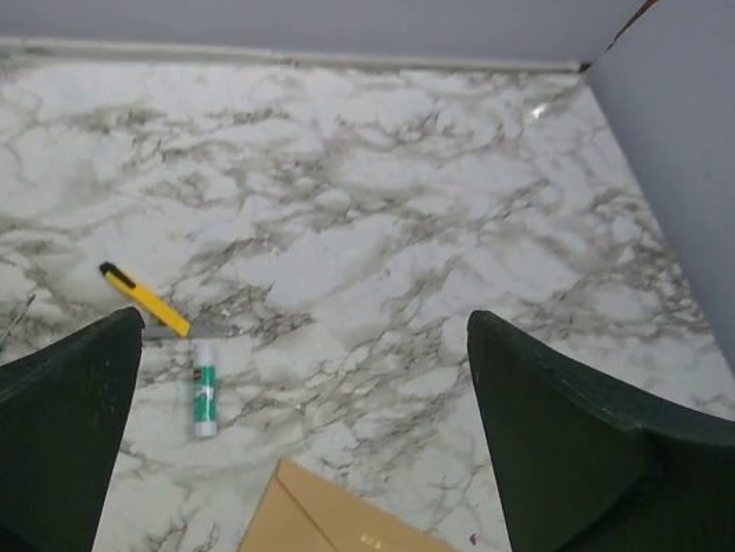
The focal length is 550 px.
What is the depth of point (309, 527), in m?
0.470
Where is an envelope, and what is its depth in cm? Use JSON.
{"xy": [314, 530], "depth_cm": 47.1}
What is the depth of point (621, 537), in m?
0.072
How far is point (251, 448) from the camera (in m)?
0.484
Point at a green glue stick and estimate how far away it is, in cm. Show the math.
Pixel: (205, 354)
Edge pixels: (204, 341), (205, 437)
Span in pixels = √((205 - 204)² + (437 - 341)²) = 96 px
True span ≈ 8.3 cm
Depth = focal length · true span / span in pixels = 550 · 8.3 / 96 = 47.6 cm
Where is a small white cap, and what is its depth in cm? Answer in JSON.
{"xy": [205, 430], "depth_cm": 46.2}
